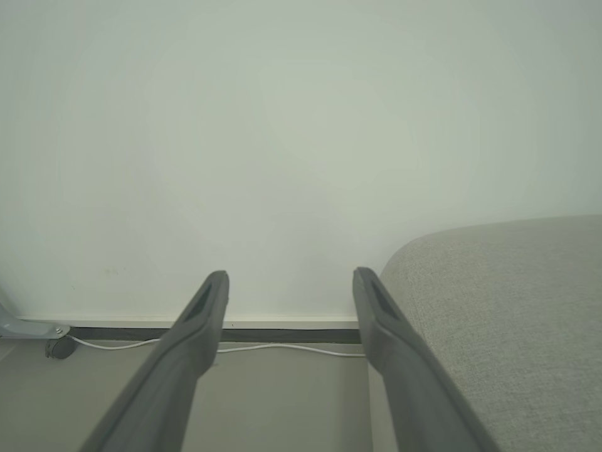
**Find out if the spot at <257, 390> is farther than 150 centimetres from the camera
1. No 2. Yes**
1

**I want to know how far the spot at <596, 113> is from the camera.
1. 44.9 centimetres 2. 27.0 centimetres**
1

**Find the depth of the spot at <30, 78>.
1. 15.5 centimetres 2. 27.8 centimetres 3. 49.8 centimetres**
3

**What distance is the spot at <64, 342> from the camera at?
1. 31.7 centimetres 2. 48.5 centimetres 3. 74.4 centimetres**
3

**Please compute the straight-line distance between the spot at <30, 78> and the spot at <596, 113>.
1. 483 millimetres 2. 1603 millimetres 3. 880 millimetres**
3

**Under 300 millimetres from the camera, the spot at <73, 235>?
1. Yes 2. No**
2

